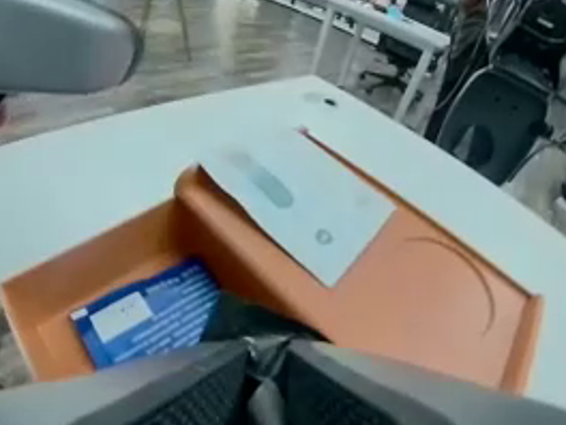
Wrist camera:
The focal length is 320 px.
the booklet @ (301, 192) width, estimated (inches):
4.6
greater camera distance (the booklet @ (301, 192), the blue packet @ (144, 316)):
booklet
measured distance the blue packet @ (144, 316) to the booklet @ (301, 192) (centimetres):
13.1
